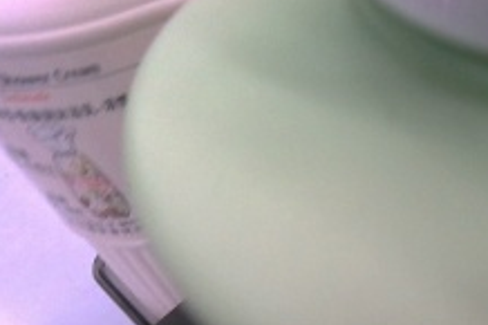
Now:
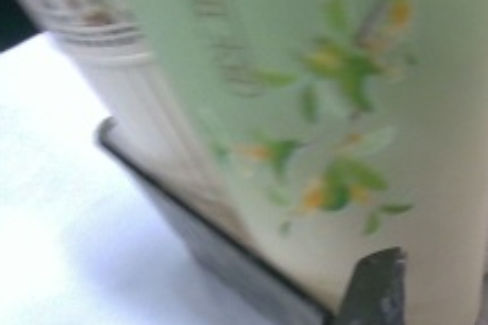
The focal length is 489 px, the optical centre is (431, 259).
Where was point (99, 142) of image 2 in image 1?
[96, 272]
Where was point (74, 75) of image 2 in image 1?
hidden
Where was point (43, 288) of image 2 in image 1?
out of view
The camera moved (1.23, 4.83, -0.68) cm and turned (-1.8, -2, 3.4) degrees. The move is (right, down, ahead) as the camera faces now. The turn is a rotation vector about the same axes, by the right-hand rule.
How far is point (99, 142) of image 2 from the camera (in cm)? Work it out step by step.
Same point in image 1: (96, 272)
Lens distortion: small
Corrected for the turn = (96, 272) rotated by (1.8, 2, -3.4) degrees = (122, 275)
Shift in y = 275 - 142 = 133 px
Pixels from centre = 275 - 259 = 16 px
Depth = (focal length · move down - pixels from centre · move ahead) / shift = (489 · 4.83 - 16 · (-0.68)) / 133 = (2361.87 - (-10.88)) / 133 = 2372.75 / 133 = 17.8 cm
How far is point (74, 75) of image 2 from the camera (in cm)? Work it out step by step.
Same point in image 1: hidden, so can't triangulate
Depth ≈ 32.3 cm
